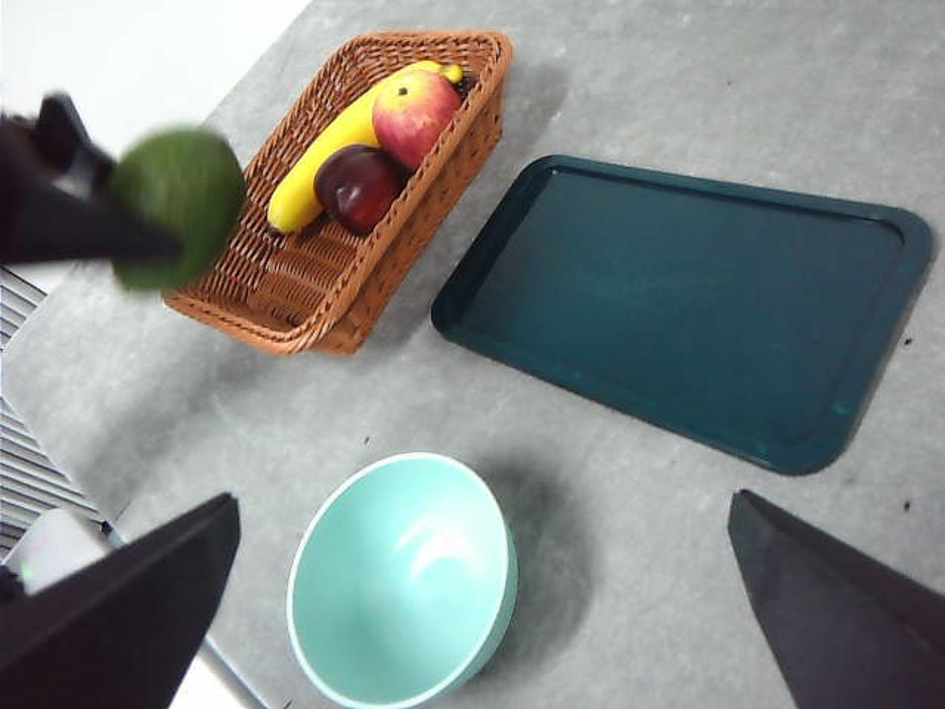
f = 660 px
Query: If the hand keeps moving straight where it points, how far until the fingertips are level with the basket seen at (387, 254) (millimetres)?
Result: 349
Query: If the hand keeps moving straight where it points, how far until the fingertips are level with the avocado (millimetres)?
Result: 180
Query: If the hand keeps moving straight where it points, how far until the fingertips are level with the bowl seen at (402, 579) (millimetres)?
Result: 198
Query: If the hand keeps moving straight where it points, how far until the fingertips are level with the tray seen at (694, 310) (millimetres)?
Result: 262
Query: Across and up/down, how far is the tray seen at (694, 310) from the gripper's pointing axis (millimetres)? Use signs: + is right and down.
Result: [121, 44]
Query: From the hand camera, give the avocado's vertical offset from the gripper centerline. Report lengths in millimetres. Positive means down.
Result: -29
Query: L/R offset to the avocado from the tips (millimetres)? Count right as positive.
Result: -128
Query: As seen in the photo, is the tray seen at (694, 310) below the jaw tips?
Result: no
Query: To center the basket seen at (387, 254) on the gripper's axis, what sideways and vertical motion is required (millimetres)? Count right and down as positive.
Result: [-67, 31]
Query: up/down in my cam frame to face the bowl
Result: down
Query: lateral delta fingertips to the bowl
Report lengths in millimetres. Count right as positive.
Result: -46
